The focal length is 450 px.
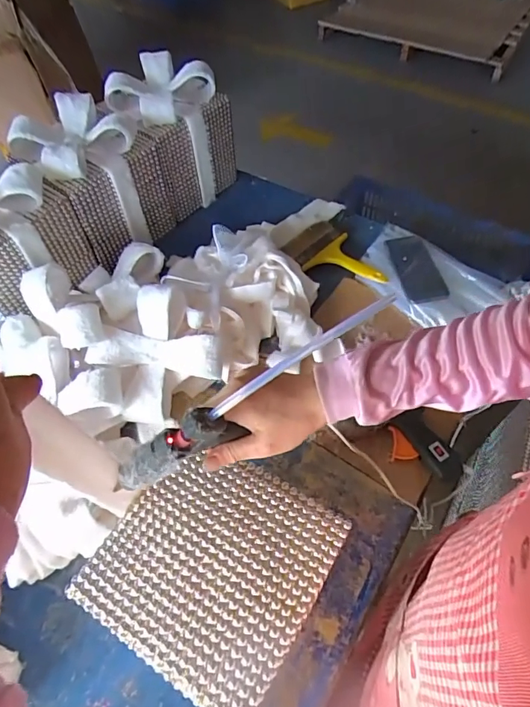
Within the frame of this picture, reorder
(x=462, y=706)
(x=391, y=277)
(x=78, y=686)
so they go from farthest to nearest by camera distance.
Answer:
(x=391, y=277)
(x=78, y=686)
(x=462, y=706)

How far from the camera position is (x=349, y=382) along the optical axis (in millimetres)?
394

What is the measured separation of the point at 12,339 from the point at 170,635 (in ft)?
1.66

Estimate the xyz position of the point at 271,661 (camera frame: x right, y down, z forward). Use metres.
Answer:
(0.006, 0.263, 0.386)

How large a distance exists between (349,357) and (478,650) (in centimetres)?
22.7

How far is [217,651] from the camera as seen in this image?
1.272ft

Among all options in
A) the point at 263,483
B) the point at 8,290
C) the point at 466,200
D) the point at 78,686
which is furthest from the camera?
the point at 466,200

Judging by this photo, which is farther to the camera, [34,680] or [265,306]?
[265,306]

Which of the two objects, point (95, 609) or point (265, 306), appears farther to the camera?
point (265, 306)

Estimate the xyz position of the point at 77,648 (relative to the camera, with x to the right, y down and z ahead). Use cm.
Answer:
(-23.3, 36.8, 56.2)

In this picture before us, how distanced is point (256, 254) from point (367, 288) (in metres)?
0.23

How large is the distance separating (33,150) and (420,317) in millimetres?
743

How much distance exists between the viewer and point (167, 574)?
1.384 feet

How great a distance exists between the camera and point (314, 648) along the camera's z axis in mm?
553

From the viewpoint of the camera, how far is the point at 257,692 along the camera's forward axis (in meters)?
0.38

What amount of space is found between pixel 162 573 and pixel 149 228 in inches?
27.85

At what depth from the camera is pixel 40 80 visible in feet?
6.77

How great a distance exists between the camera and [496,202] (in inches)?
82.73

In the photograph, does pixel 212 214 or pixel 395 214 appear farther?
pixel 395 214

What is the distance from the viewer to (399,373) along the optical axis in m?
0.39

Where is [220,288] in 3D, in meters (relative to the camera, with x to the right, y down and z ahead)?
(-0.075, -0.109, 0.758)

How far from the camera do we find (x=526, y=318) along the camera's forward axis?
36.7 cm

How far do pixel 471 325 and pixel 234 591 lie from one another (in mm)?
318
